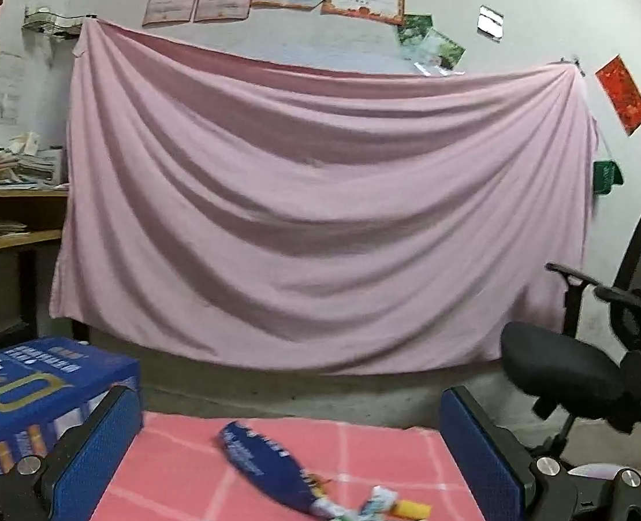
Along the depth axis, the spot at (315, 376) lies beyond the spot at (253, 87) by 7.2 in.
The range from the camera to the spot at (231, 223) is 39.2 in.
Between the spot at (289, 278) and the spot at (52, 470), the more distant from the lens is the spot at (289, 278).
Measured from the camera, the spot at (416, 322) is 41.4 in away.
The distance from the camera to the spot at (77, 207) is 35.0 in.
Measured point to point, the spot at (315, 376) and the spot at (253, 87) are 37.1 in apart.
